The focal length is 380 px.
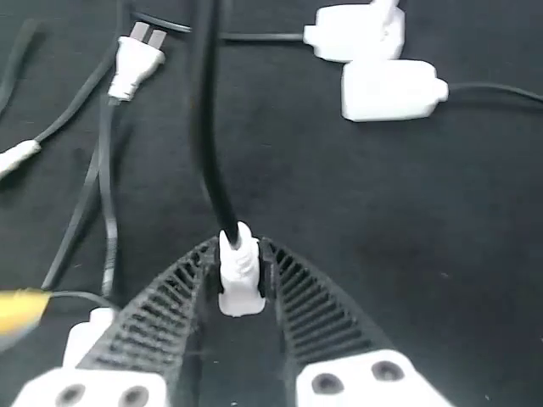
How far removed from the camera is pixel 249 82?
250mm

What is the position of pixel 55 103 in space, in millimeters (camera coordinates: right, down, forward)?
(-140, -63, 256)

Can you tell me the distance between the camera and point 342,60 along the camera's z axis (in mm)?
248

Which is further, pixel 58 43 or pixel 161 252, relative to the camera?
pixel 58 43

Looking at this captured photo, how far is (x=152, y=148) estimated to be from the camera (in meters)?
0.242

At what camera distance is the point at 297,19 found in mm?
261

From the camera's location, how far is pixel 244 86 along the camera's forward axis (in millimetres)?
249

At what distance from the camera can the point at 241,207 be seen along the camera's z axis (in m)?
0.226

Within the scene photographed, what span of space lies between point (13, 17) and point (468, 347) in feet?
1.202

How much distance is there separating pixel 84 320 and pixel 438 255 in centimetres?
19.7

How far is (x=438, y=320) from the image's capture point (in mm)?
200

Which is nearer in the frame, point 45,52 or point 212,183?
point 212,183

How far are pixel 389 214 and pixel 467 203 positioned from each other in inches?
1.70

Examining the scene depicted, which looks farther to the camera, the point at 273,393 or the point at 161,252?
the point at 161,252

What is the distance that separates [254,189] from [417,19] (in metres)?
0.156

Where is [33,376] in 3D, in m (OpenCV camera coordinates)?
(-0.126, 0.096, 0.208)

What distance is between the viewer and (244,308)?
0.418 feet

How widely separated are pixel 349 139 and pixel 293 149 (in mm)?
34

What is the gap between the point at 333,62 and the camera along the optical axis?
0.818 ft

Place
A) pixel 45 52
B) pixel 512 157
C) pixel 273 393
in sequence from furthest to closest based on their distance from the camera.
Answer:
pixel 45 52 > pixel 512 157 > pixel 273 393

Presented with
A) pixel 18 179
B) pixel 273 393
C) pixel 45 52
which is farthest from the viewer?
pixel 45 52

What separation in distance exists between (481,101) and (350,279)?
13.4 centimetres

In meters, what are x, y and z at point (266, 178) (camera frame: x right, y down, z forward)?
(0.000, -0.012, 0.230)
